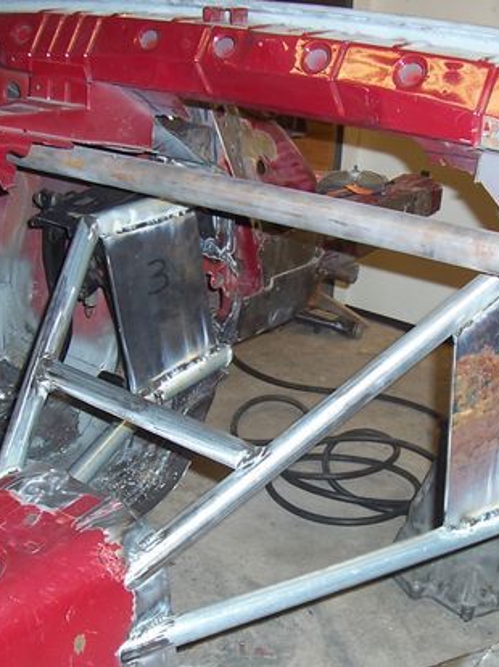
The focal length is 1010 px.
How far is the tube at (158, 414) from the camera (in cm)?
113.0
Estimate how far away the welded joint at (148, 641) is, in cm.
108.0
